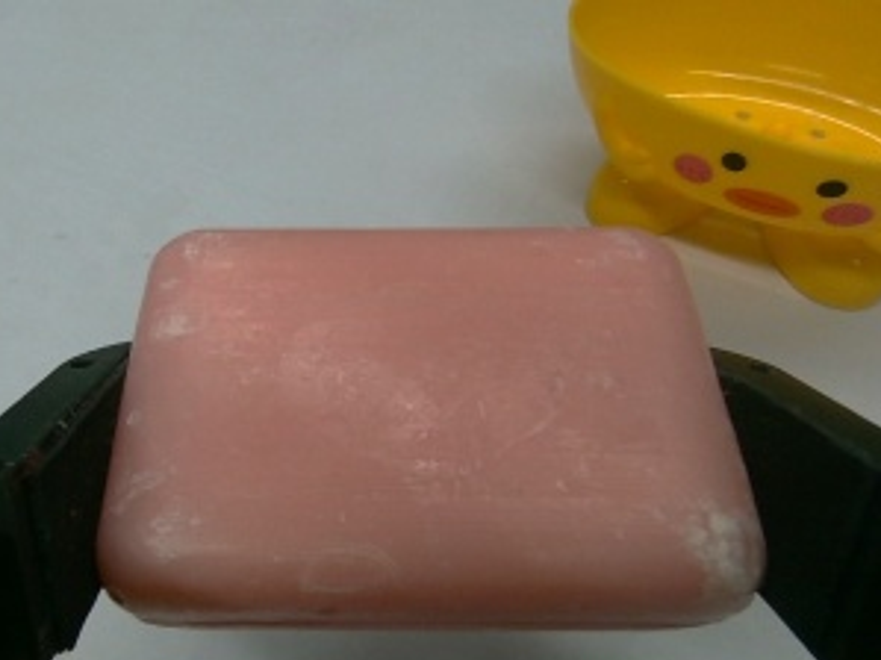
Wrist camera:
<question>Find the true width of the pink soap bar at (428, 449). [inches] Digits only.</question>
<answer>2</answer>
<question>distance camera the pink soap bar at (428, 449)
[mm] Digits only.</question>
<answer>72</answer>
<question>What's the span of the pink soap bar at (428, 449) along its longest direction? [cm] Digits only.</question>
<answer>7</answer>
